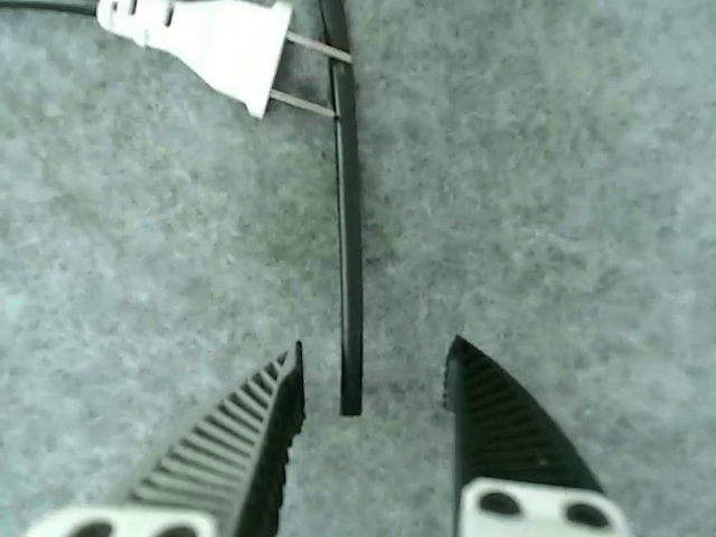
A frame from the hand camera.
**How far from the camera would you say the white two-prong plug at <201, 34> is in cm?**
9.3 cm, roughly.

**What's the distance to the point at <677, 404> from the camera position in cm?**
12.8 cm or so.

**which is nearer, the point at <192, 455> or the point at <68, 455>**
The point at <192, 455> is nearer the lens.

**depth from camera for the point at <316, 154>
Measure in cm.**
Close to 10.6 cm.

